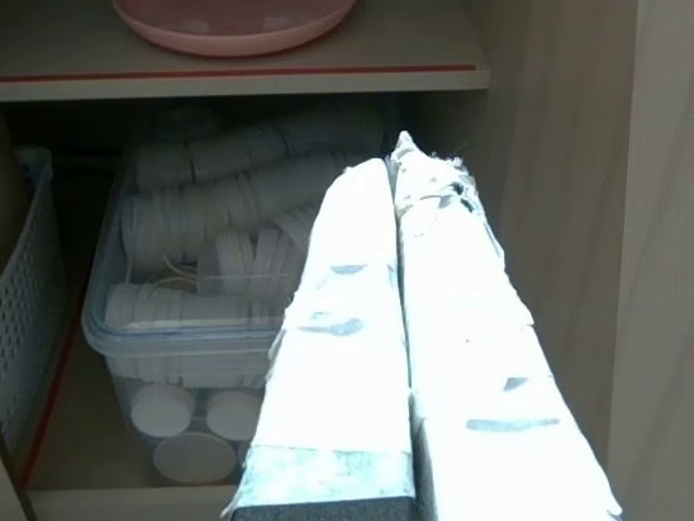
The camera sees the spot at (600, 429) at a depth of 444 mm.
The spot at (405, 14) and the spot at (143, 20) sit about 213 mm from each other.
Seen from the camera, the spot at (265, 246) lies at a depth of 758 mm.
